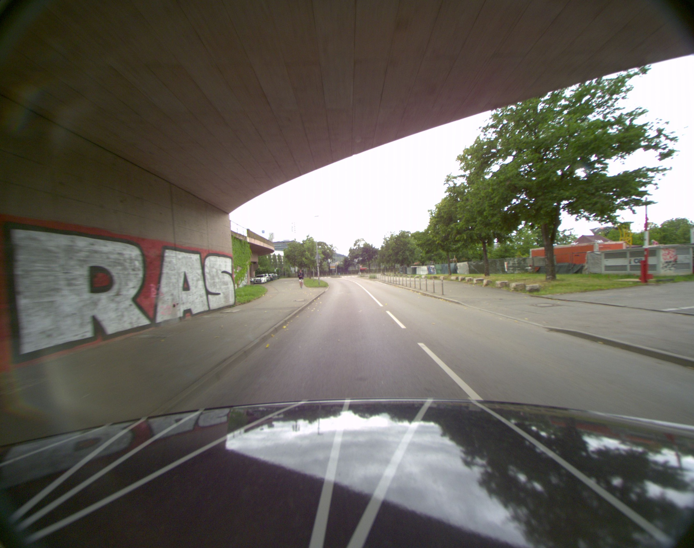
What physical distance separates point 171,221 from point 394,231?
57.4 m

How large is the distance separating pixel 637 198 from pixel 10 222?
20499mm

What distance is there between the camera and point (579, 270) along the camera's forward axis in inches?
785

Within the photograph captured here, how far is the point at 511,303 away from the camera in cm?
1045

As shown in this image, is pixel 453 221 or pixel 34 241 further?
pixel 453 221

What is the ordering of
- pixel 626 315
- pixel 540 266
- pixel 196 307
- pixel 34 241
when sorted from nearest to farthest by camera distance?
pixel 34 241
pixel 626 315
pixel 196 307
pixel 540 266

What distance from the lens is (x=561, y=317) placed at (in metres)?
7.31

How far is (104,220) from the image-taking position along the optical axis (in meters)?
5.57

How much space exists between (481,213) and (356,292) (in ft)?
33.5

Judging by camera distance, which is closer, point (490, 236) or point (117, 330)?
point (117, 330)

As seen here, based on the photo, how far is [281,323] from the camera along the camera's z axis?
25.8ft

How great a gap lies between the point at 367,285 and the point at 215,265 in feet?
61.3

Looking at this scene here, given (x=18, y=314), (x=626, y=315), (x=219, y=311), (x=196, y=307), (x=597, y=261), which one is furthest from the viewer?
(x=597, y=261)

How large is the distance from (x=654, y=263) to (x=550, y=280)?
5174 mm

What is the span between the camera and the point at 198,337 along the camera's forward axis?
638 centimetres

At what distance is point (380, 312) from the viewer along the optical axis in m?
9.90

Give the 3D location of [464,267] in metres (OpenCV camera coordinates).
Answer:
(16.70, -1.39, 35.14)

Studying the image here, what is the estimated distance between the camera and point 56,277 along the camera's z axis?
4.61m

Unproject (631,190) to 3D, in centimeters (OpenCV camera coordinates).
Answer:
(1211, -367, 1044)

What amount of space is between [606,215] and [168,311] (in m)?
19.9

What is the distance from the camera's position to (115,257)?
19.1ft

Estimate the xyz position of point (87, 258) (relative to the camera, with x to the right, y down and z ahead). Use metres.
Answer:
(-5.56, -0.38, 5.19)

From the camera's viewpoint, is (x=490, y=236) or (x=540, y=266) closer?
(x=490, y=236)
